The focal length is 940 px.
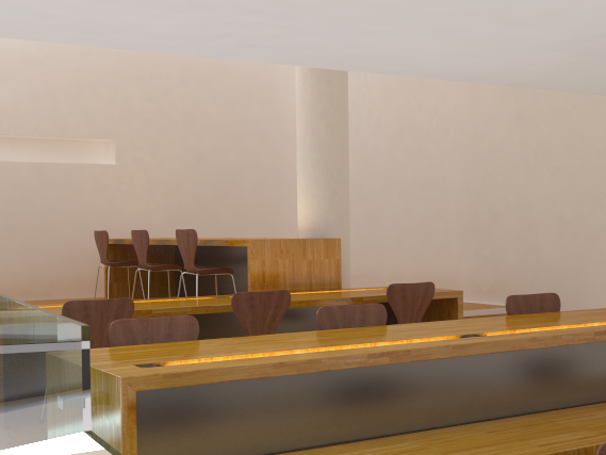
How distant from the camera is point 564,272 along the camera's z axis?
294 inches

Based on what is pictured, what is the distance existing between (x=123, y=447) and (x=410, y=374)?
1117 mm

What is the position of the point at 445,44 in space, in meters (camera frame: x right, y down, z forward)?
(0.15, -0.19, 0.96)

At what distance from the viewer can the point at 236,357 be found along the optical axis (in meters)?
3.38

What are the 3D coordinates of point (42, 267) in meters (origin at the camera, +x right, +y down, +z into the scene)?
(-2.61, 0.41, 9.60)

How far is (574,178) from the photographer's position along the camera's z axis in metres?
7.39

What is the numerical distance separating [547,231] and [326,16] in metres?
7.09

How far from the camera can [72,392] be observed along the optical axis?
2.97 metres

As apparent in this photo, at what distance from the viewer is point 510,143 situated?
802 centimetres

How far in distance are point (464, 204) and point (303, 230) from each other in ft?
5.78

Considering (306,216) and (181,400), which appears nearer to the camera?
(181,400)

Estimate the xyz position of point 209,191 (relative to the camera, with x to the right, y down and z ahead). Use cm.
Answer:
(-103, -40, 1053)

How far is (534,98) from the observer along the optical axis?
777 centimetres

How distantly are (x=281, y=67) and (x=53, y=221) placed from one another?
10.4 ft

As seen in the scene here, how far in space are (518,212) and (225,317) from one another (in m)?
2.86

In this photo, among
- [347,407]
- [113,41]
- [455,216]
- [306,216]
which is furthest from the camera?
[455,216]

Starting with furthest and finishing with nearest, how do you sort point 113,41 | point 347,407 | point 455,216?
point 455,216
point 347,407
point 113,41

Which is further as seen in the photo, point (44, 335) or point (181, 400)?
point (44, 335)

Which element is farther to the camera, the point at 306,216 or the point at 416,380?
the point at 306,216

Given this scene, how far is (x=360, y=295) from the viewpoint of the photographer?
248 inches

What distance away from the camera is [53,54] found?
969cm

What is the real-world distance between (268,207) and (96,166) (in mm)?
2052

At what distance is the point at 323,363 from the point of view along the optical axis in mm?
3279
